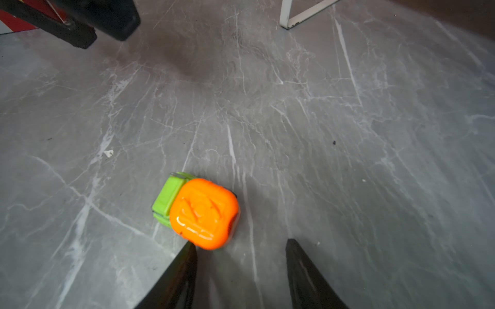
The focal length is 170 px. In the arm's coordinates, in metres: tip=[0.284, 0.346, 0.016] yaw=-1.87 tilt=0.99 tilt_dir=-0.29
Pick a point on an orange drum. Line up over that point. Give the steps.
Orange drum: pixel (205, 211)
Where the gripper would land: (239, 248)
Error right in the image ≈ -0.014 m
Error up in the image ≈ 0.012 m
Image right, in the arm's axes = (cos(yaw), sin(yaw)) = (cos(-1.87), sin(-1.87)) = (-0.295, -0.956)
Image up, in the arm's axes = (-sin(yaw), cos(yaw)) = (0.956, -0.295)
Move = error right · image right + error up · image up = -0.014 · (-0.295, -0.956) + 0.012 · (0.956, -0.295) = (0.016, 0.010) m
Goal = tip + move = (0.284, 0.346) + (0.016, 0.010) = (0.300, 0.356) m
Distance to move = √(0.016² + 0.010²) = 0.019 m
Already lined up (within 0.02 m)? 0.019 < 0.02, so yes
